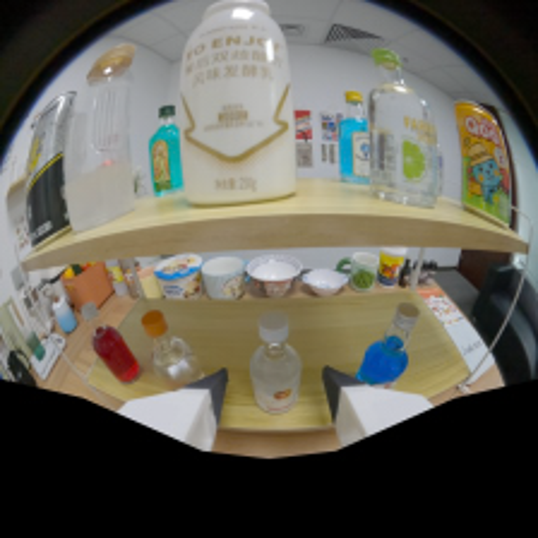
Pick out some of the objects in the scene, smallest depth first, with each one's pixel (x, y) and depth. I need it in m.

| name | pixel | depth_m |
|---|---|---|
| clear bottle white cap | [272, 325] | 0.120 |
| clear bottle orange cap | [154, 323] | 0.125 |
| blue liquid bottle | [383, 363] | 0.129 |
| clear bottle green cap | [164, 111] | 0.142 |
| blue liquid bottle | [354, 135] | 0.143 |
| red liquid bottle | [109, 344] | 0.147 |
| blue liquid bottle | [164, 147] | 0.154 |
| white cup | [222, 277] | 0.516 |
| white bowl | [275, 275] | 0.575 |
| white bowl | [325, 282] | 0.606 |

